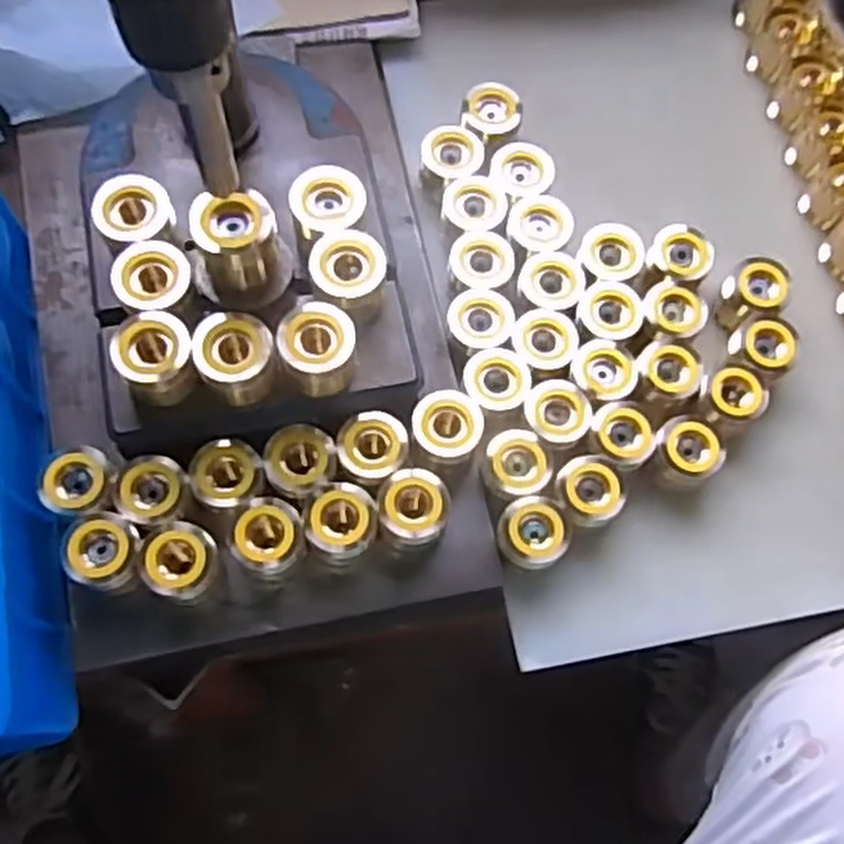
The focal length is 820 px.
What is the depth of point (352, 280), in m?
0.44
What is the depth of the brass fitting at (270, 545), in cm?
46.2
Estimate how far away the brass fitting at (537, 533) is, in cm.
48.9
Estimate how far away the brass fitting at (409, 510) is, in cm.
47.2
